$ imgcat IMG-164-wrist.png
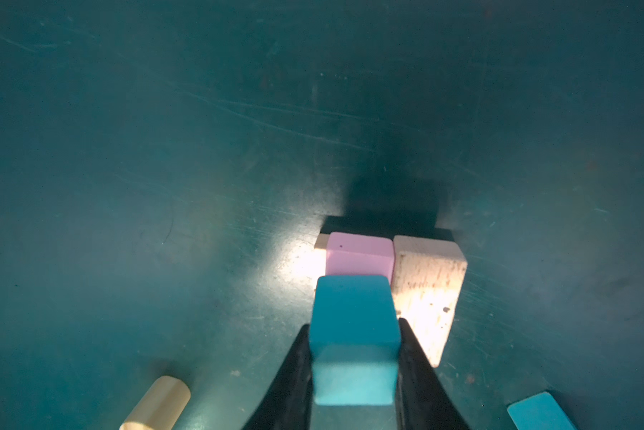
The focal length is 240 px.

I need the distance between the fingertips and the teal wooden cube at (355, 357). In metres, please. about 0.018 metres
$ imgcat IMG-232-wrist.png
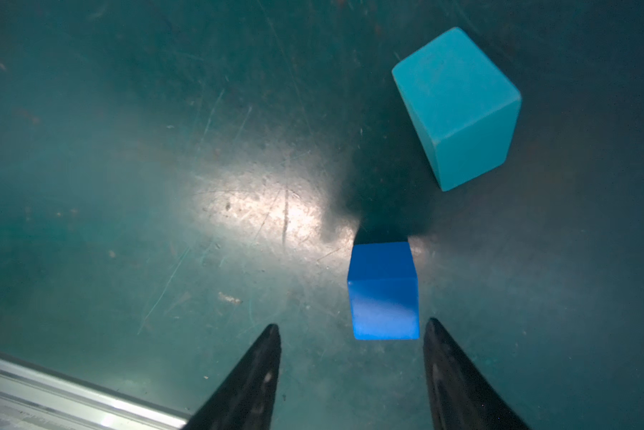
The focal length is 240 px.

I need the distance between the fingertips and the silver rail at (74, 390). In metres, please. about 0.264 metres
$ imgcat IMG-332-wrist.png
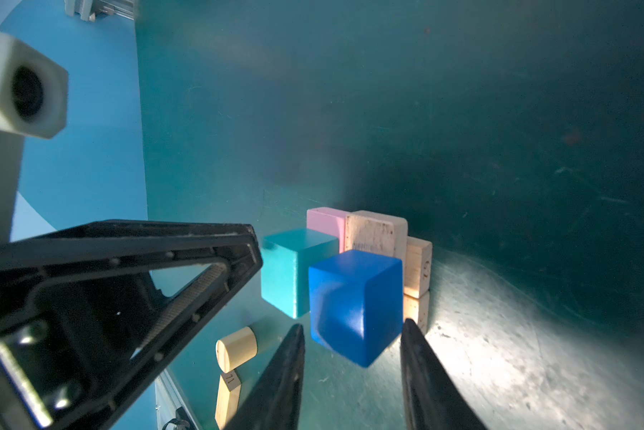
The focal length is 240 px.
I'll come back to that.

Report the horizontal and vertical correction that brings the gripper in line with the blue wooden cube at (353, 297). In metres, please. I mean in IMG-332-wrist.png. 0.004 metres to the right and 0.019 metres up
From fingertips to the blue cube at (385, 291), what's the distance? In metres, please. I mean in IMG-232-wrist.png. about 0.024 metres
